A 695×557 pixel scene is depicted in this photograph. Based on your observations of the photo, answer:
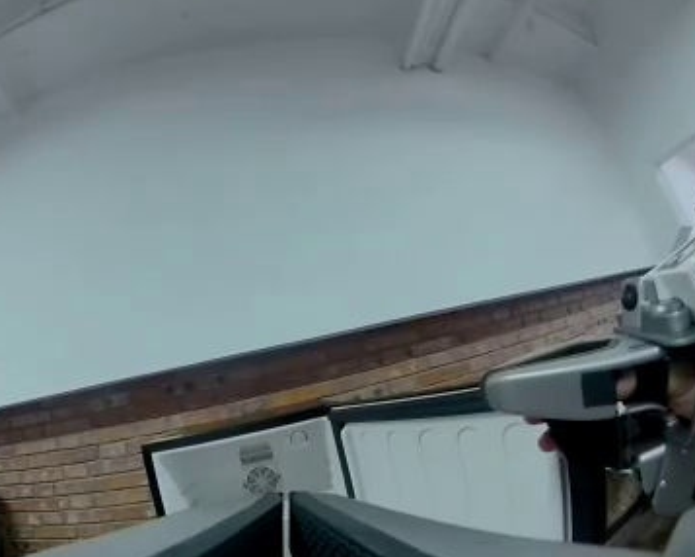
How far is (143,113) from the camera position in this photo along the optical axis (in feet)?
3.540

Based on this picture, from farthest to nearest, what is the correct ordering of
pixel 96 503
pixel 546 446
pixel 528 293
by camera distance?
pixel 528 293 → pixel 96 503 → pixel 546 446

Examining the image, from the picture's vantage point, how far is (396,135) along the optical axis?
131.9cm

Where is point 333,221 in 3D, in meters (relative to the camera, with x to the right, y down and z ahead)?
(-0.045, -0.203, 1.058)

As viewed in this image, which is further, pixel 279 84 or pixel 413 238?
pixel 279 84

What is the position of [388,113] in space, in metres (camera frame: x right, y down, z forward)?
(0.206, -0.768, 1.370)

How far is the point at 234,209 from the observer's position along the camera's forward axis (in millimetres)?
984

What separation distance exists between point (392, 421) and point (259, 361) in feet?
2.150

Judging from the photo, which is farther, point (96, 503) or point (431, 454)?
point (96, 503)

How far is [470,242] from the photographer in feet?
3.900

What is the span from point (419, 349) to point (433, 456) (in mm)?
783

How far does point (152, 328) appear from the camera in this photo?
76.1 cm

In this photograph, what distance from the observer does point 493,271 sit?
1.169 m

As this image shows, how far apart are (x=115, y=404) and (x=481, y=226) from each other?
1567 millimetres

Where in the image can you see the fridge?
(244, 464)

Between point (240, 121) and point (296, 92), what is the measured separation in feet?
1.050

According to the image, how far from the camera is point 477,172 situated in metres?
1.370

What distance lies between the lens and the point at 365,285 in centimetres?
99.1
